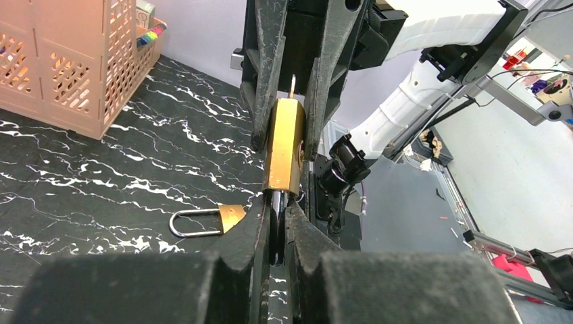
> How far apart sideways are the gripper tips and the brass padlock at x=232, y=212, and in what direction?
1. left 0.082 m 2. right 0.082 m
1.
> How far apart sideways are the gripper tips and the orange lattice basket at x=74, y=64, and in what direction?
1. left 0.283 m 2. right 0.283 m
1.
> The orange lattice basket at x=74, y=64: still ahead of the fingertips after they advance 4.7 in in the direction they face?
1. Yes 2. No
1.
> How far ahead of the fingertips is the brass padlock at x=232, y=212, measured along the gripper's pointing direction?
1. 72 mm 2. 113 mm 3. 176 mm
3.
